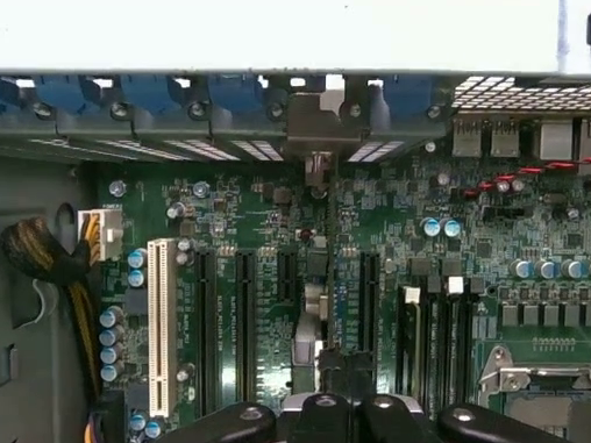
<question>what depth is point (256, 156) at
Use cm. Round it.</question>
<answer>19</answer>
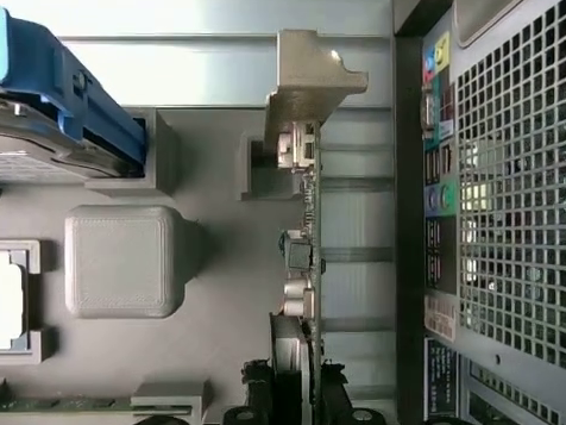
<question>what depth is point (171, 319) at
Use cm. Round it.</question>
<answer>25</answer>
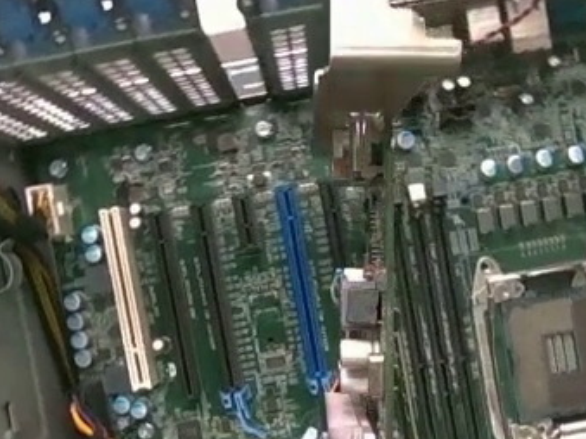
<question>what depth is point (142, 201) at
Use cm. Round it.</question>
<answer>33</answer>
